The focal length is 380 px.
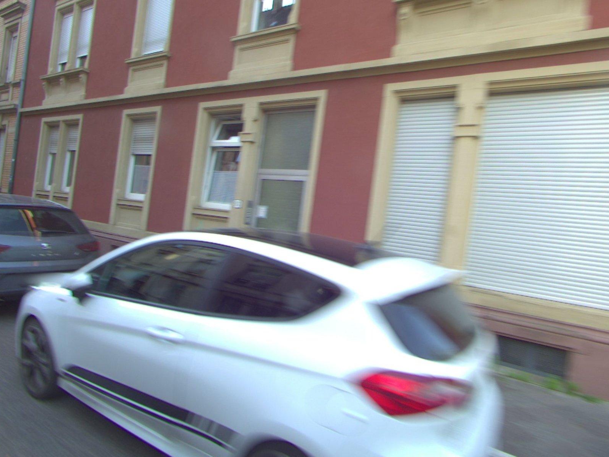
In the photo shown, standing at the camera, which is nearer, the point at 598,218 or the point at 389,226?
the point at 598,218

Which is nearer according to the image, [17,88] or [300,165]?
[300,165]

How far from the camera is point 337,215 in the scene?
6.03m

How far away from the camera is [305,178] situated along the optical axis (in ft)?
21.8

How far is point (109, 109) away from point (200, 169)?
393cm

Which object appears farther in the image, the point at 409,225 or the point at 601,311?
the point at 409,225

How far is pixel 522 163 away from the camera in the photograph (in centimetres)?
479

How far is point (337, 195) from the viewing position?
607 cm

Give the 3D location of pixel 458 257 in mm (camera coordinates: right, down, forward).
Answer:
(2067, 369, 4931)

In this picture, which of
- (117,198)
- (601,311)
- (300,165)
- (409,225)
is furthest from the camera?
(117,198)

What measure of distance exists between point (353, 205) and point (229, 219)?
2.65m

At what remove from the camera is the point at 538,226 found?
4611 mm

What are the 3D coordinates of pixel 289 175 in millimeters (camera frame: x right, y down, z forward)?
(-263, -927, 6857)

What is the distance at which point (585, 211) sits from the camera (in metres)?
4.36

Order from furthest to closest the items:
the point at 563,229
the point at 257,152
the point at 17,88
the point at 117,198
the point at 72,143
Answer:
1. the point at 17,88
2. the point at 72,143
3. the point at 117,198
4. the point at 257,152
5. the point at 563,229

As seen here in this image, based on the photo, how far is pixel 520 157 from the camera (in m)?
4.80

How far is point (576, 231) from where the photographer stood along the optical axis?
4.39 metres

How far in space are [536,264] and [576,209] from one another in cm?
78

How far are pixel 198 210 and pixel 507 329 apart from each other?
19.6 ft

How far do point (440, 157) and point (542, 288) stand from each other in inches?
85.3

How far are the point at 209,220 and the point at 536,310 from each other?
5.89 m

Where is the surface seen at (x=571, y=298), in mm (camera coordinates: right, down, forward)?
(3218, 813, 4338)

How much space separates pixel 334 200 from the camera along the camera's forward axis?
6083 mm
